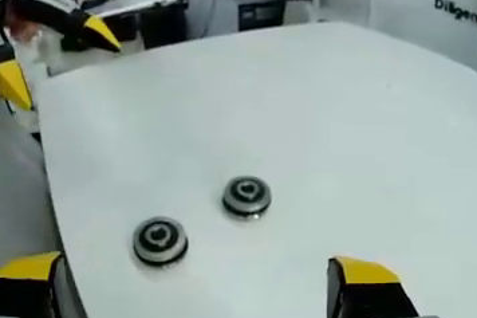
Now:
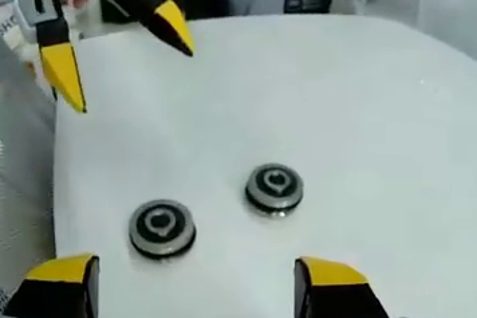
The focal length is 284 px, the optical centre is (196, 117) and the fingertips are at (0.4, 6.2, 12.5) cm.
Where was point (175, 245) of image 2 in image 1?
[172, 253]
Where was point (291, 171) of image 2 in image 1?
[259, 180]
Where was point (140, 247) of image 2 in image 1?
[142, 257]
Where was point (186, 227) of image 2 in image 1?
[180, 237]
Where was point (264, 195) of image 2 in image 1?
[239, 202]
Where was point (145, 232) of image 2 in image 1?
[147, 244]
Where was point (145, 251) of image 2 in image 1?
[147, 260]
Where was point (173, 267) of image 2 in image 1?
[172, 272]
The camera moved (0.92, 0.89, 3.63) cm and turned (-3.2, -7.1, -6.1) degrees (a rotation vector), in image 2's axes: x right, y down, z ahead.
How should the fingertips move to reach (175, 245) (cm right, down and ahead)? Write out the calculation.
Same point in image 1: (172, 253)
Lens distortion: too large to triangulate
Depth by eye: about 16.0 cm
Right of the camera: about -1.3 cm
Down from the camera: about 7.8 cm
From the fingertips = (right, down, depth) - fingertips = (-1.3, 7.8, 16.0) - (0.4, 6.2, 12.5) = (-1.7, 1.6, 3.5) cm
Between the fingers? no
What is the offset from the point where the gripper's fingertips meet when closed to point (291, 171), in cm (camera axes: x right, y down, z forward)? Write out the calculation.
Same point in image 1: (259, 180)
Lens distortion: small
Corrected for the turn = (259, 180) rotated by (3.2, 7.1, 6.1) degrees = (290, 174)
Shift in y = 174 - 171 = 3 px, too small to triangulate
Depth by eye: about 20.6 cm
Right of the camera: about 7.2 cm
Down from the camera: about 4.1 cm
From the fingertips = (right, down, depth) - fingertips = (7.2, 4.1, 20.6) - (0.4, 6.2, 12.5) = (6.8, -2.1, 8.1) cm
Between the fingers? no
